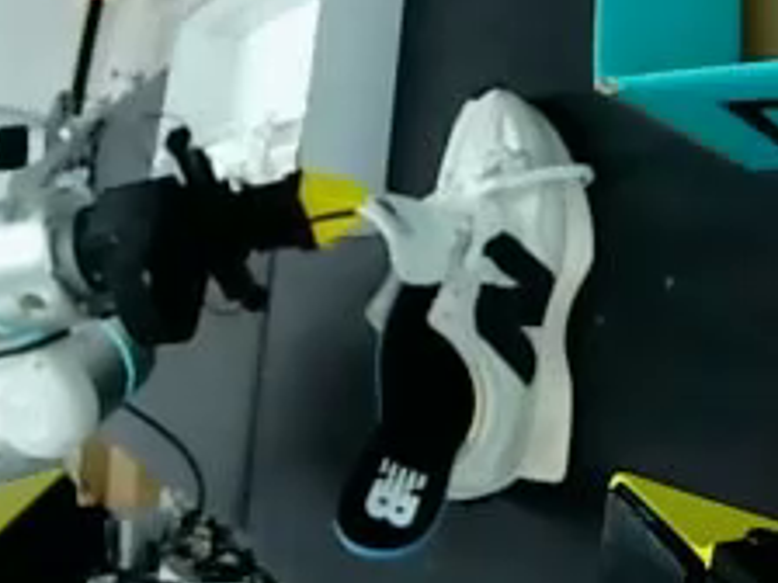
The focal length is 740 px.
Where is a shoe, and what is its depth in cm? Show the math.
Location: (491, 258)
Edge pixels: (459, 497), (487, 95)
Apparent size = √((487 - 459)² + (497 - 95)²) = 403 px
True size ≈ 27.3 cm
Distance = focal length × true size / apparent size = 740 × 27.3 / 403 = 50.1 cm
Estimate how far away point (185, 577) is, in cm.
196.4
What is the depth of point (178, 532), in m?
2.38
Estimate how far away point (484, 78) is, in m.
0.61
